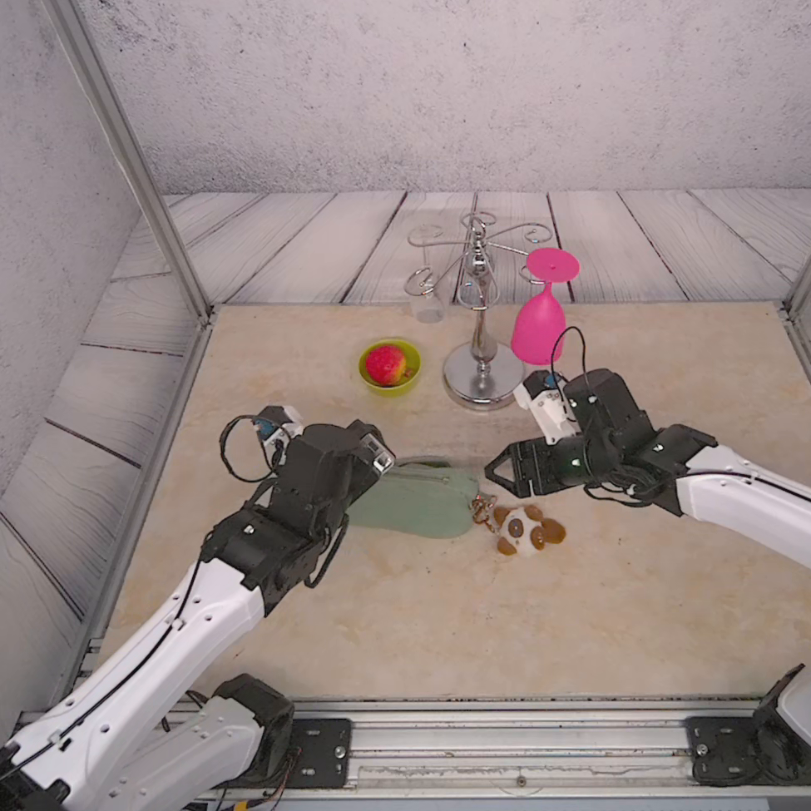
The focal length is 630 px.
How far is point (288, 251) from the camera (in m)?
1.178
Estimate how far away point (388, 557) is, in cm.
91.3
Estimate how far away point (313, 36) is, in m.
0.888
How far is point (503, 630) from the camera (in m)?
0.846
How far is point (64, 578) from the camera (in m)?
0.853
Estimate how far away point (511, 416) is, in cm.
107.3
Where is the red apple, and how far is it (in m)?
(384, 363), 1.068 m
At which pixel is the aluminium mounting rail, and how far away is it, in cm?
(550, 762), 74.8 cm
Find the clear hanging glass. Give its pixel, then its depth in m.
(428, 301), 1.063 m
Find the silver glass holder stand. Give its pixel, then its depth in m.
(483, 375), 1.113 m
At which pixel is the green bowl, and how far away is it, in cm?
(412, 359), 109.9 cm
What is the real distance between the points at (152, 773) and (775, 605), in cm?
76.6
